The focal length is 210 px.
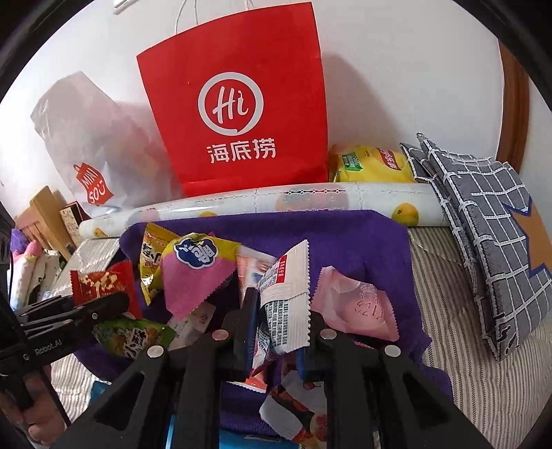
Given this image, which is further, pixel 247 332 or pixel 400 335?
pixel 400 335

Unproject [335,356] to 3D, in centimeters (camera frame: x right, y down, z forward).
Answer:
(2.2, 4.1, 6.6)

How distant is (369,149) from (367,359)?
1.095 ft

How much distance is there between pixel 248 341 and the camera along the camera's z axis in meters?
0.078

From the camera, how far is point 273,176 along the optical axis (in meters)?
0.274

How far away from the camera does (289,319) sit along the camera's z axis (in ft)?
0.282

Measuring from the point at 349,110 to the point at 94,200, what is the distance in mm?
490

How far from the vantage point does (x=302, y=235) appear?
0.777ft

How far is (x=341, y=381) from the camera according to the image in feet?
0.176

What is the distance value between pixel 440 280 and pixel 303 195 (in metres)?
0.189

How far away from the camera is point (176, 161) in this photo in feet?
0.913

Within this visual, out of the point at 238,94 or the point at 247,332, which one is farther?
the point at 238,94

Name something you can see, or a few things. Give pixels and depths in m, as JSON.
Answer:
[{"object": "pink packet", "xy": [355, 307], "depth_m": 0.136}, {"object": "pink-and-yellow packet", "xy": [196, 269], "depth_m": 0.157}, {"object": "red paper bag", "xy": [242, 103], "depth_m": 0.210}, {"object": "rolled patterned sheet", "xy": [311, 199], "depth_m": 0.236}, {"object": "red packet", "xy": [99, 283], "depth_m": 0.136}]

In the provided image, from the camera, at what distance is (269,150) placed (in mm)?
249

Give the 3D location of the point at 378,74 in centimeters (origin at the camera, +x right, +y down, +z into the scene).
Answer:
(17.8, -27.8, 24.2)

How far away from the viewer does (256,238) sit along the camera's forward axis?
0.810 ft

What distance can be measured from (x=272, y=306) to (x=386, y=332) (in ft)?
0.306

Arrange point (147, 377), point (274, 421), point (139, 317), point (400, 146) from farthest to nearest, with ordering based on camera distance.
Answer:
point (400, 146) → point (139, 317) → point (274, 421) → point (147, 377)
